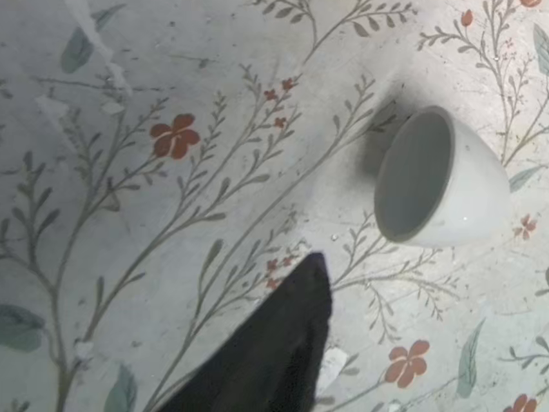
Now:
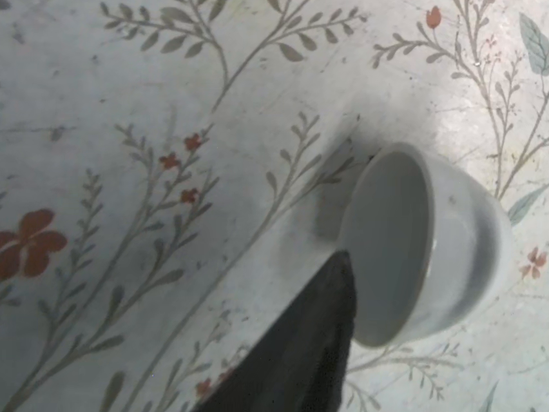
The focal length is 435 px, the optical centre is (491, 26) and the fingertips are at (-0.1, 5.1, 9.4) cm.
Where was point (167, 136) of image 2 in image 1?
[271, 77]
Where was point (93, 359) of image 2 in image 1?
[204, 225]
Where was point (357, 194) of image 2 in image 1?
[395, 142]
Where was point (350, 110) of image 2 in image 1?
[397, 79]
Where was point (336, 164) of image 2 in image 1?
[382, 118]
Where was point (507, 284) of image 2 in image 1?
[501, 239]
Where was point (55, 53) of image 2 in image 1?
[209, 8]
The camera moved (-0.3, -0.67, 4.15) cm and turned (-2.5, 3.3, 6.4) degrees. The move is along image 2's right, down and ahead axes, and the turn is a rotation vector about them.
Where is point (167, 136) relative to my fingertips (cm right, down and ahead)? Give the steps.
In image 1: (271, 77)
Lens distortion: small
With the camera's turn undone = (271, 77) rotated by (2.5, -3.3, -6.4) degrees = (246, 85)
Disparity in x = 246 − 167 = 79 px
Pixels from centre = 246 − 491 = -245 px
Depth = (focal length × move right − pixels from centre × move ahead) ÷ disparity = (435 × (-0.3) − (-245) × 4.15) ÷ 79 = (-130.5 − (-1016.75)) ÷ 79 = 886.25 ÷ 79 = 11.2 cm
Right of the camera ≈ -8.3 cm
Down from the camera ≈ 2.7 cm
Offset = (right, down, depth) − fingertips = (-8.3, 2.7, 11.2) − (-0.1, 5.1, 9.4) = (-8.2, -2.4, 1.8) cm
Would the fingertips close on that exact spot? no
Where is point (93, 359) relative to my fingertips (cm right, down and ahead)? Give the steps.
In image 1: (204, 225)
Lens distortion: small
With the camera's turn undone = (204, 225) rotated by (2.5, -3.3, -6.4) degrees = (197, 242)
Disparity in y = 242 − 359 = -117 px
Pixels from centre = 242 − 26 = 216 px
Depth = (focal length × move down − pixels from centre × move ahead) ÷ disparity = (435 × (-0.67) − 216 × 4.15) ÷ (-117) = (-291.45 − 896.4) ÷ (-117) = -1187.85 ÷ (-117) = 10.2 cm
Right of the camera ≈ -9.4 cm
Down from the camera ≈ 7.3 cm
Offset = (right, down, depth) − fingertips = (-9.4, 7.3, 10.2) − (-0.1, 5.1, 9.4) = (-9.3, 2.2, 0.8) cm
Would the fingertips close on that exact spot? no
